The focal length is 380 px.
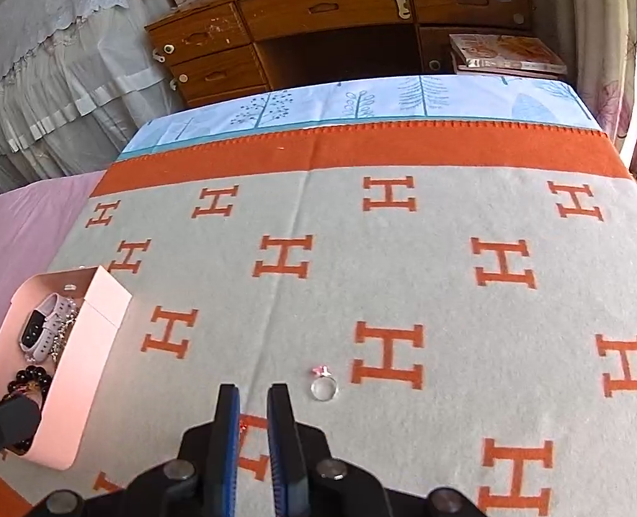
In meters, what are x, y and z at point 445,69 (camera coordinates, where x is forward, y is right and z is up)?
(0.955, 0.381, 0.543)

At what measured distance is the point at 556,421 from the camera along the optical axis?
18.1 centimetres

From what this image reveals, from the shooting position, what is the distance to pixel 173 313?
29.5cm

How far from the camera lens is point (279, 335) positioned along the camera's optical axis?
0.856 feet

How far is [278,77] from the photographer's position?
1.178 meters

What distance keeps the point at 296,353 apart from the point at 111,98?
1.326 meters

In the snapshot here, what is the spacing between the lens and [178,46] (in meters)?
1.055

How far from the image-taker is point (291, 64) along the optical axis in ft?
3.992

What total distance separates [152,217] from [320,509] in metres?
0.381

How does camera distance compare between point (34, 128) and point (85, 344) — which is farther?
point (34, 128)

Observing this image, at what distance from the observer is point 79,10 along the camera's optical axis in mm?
948

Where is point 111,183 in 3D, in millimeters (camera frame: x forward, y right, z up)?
(467, -282, 111)

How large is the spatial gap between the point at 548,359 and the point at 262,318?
0.204m

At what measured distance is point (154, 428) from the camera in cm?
23.2

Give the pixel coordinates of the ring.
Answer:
[323,387]

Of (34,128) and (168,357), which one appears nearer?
(168,357)

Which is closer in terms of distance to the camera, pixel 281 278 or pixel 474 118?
pixel 281 278

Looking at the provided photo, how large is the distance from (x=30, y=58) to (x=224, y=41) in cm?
88.8
